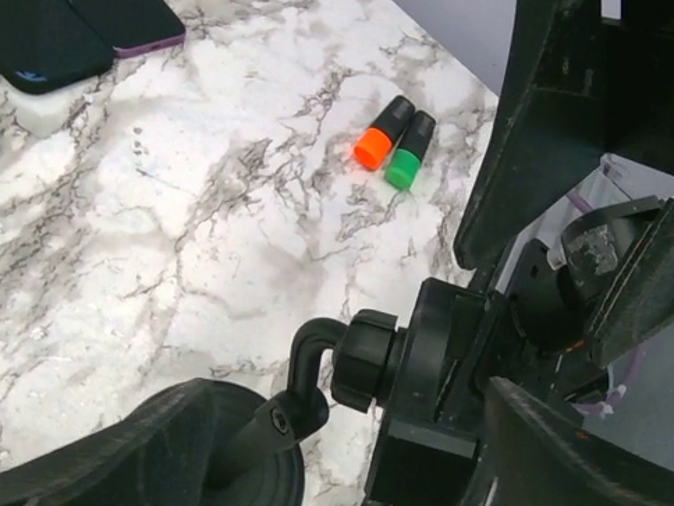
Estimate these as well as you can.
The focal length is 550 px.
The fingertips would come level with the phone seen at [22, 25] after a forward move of 30.2 cm.
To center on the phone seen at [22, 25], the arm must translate left.
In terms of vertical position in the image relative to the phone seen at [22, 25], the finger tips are further down.
